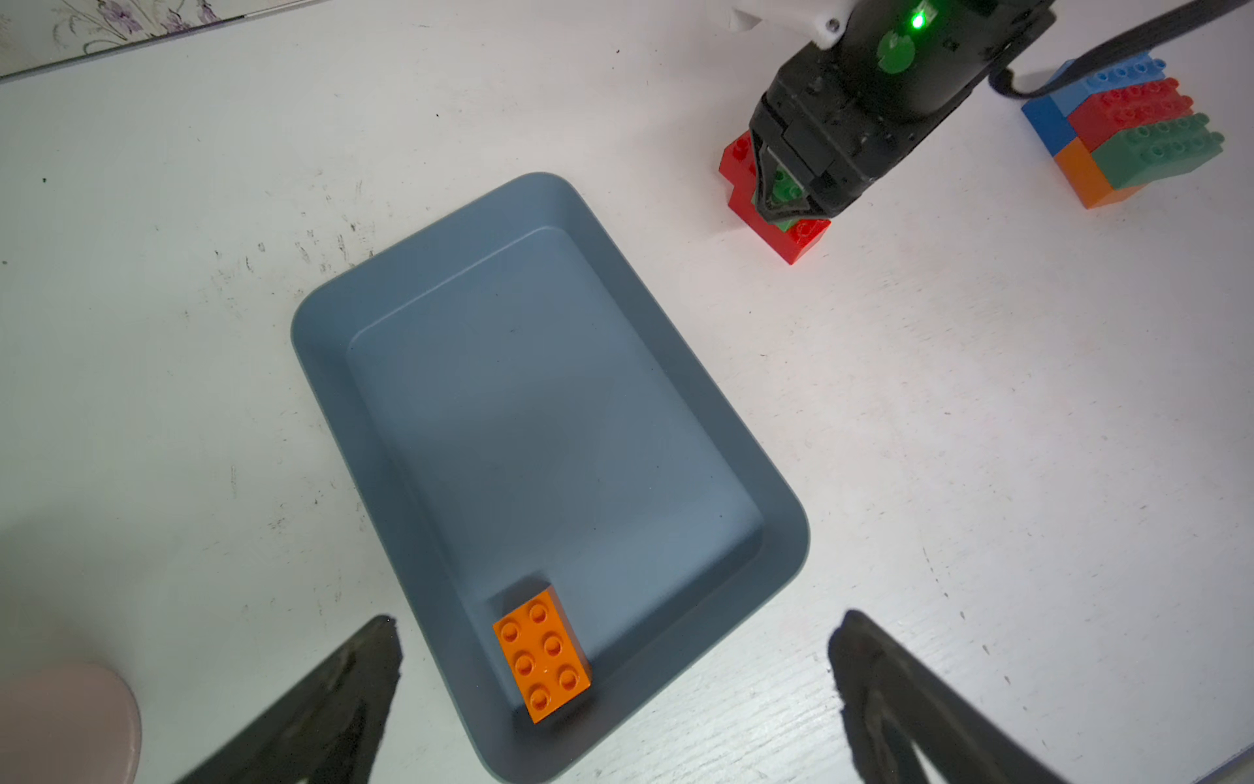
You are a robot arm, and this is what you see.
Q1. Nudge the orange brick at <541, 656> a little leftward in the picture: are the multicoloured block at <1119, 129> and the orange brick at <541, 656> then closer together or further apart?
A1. Further apart.

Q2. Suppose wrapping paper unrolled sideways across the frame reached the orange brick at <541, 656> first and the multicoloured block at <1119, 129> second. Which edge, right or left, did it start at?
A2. Left.

